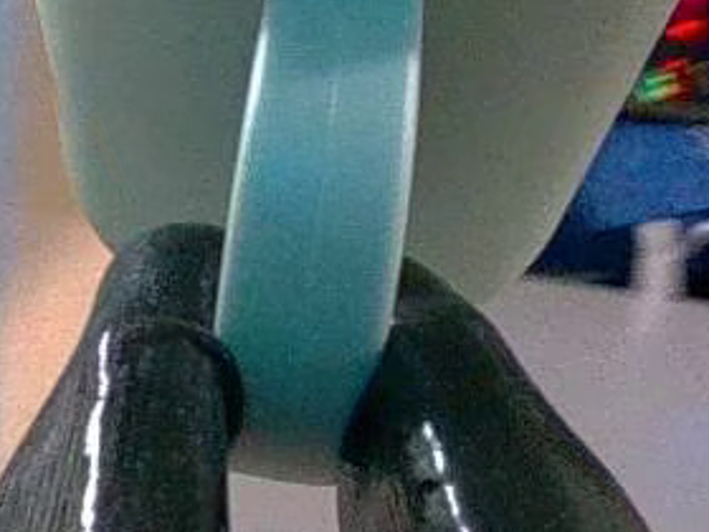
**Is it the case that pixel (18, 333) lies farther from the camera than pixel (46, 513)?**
Yes.

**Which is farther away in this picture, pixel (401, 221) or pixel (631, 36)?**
Pixel (631, 36) is further away.

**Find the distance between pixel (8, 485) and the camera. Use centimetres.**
Looks like 6.5 cm.

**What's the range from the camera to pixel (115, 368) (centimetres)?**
About 6.8 cm from the camera.

